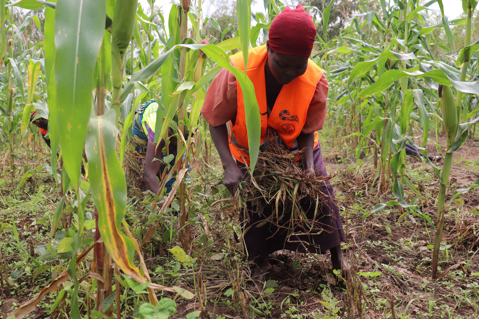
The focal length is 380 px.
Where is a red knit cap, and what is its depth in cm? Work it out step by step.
Location: (292, 32)
Edge pixels: (289, 54), (297, 4)
Apparent span = sqrt((297 - 289)^2 + (54 - 4)^2) = 51 px
Real span ≈ 20.3 cm
Distance from the camera = focal length * real span / apparent span = 380 * 20.3 / 51 = 151.3 cm
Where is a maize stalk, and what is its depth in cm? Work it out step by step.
Location: (445, 171)
Edge pixels: (434, 279), (449, 86)
Apparent span = sqrt((449 - 434)^2 + (279 - 86)^2) = 194 px
Real span ≈ 85.3 cm
Distance from the camera = focal length * real span / apparent span = 380 * 85.3 / 194 = 167.1 cm
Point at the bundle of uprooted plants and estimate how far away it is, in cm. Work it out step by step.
Location: (286, 189)
Edge pixels: (258, 156), (321, 228)
Apparent span = sqrt((321 - 258)^2 + (228 - 156)^2) = 96 px
Real span ≈ 41.6 cm
Distance from the camera = focal length * real span / apparent span = 380 * 41.6 / 96 = 164.7 cm
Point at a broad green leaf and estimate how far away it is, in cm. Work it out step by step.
Location: (109, 191)
Edge pixels: (96, 116), (126, 274)
Apparent span = sqrt((126 - 96)^2 + (274 - 116)^2) = 161 px
Real span ≈ 42.2 cm
Distance from the camera = focal length * real span / apparent span = 380 * 42.2 / 161 = 99.6 cm
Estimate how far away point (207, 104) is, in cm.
175.4
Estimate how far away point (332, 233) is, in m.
1.78
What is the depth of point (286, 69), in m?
1.60
